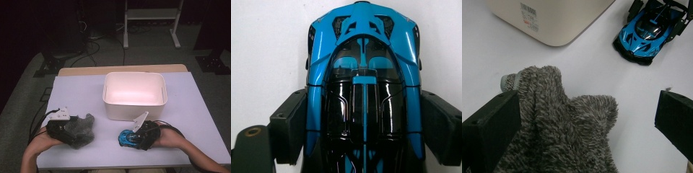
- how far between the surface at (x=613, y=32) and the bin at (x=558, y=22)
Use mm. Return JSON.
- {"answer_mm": 122}
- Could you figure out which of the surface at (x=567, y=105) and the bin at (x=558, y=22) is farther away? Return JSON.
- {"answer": "bin at (x=558, y=22)"}
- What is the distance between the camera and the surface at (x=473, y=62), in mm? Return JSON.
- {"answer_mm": 215}
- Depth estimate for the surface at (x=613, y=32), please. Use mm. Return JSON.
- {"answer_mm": 276}
